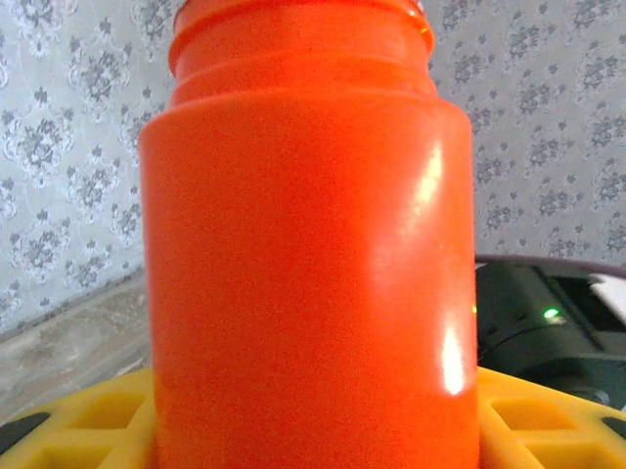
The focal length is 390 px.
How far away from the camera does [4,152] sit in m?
0.339

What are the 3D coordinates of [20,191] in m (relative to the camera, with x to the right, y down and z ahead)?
(-0.290, -0.042, 0.369)

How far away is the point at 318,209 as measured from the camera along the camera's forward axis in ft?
0.153

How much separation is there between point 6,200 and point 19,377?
18.9 centimetres

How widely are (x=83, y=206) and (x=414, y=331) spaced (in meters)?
0.489

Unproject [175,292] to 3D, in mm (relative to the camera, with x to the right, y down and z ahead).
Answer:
(-19, 8, 51)

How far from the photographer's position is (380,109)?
4.8 cm

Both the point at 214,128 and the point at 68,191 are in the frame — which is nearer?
the point at 214,128

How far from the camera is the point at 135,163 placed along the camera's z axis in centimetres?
48.0

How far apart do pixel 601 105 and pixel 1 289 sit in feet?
2.697

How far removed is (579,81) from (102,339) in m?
0.761

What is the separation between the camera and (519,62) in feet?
1.956

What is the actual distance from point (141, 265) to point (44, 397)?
0.777 feet

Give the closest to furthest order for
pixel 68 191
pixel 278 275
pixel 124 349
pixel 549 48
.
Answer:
pixel 278 275 < pixel 68 191 < pixel 124 349 < pixel 549 48

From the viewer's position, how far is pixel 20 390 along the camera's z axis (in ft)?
1.287

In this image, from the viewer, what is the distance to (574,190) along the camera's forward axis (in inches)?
24.40

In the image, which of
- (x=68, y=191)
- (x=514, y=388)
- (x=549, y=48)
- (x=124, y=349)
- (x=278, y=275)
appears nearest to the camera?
(x=278, y=275)

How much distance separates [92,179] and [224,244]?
46.2 cm

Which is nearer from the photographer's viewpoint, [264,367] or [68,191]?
[264,367]

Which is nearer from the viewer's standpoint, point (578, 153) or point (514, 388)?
point (514, 388)

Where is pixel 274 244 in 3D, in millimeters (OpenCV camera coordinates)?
(-5, 1, 47)

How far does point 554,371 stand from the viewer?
0.159m

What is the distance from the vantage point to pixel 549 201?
642 millimetres
